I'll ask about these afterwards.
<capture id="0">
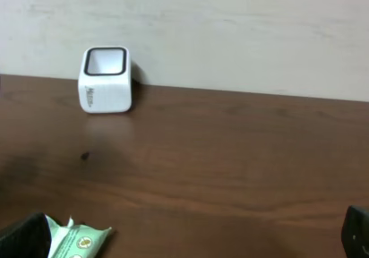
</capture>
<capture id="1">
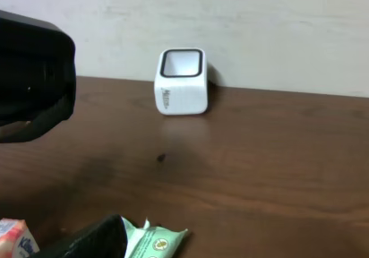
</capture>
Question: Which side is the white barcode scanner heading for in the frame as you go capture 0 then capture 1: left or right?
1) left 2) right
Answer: 2

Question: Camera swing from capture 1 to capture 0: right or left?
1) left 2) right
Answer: 2

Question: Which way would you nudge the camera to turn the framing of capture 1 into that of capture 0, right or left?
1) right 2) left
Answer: 1

